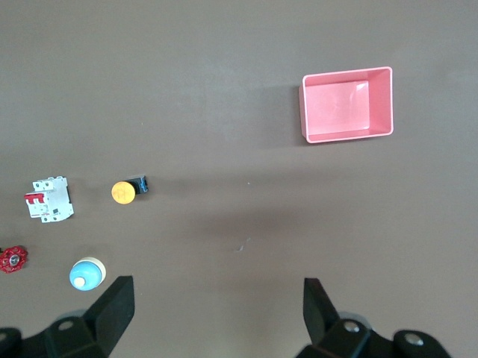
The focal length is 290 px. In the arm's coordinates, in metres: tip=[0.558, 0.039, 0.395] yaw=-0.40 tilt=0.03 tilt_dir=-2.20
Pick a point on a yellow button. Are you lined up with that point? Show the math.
Yellow button: at (123, 193)
Going straight down, the gripper lands at: (234, 180)
Offset right in the image ≈ -0.187 m
Offset up in the image ≈ -0.010 m
Image right, in the arm's axes = (cos(yaw), sin(yaw)) = (cos(-0.40), sin(-0.40)) = (0.921, -0.389)
Image up, in the arm's axes = (-sin(yaw), cos(yaw)) = (0.389, 0.921)
Move = offset right * image right + offset up * image up = -0.187 * (0.921, -0.389) + (-0.010) * (0.389, 0.921) = (-0.176, 0.064) m
Target = tip + move = (0.558, 0.039) + (-0.176, 0.064) = (0.382, 0.103) m
Length of the move = sqrt((-0.176)^2 + 0.064^2) = 0.187 m
Lined up (within 0.02 m)? 0.187 >= 0.02, so no
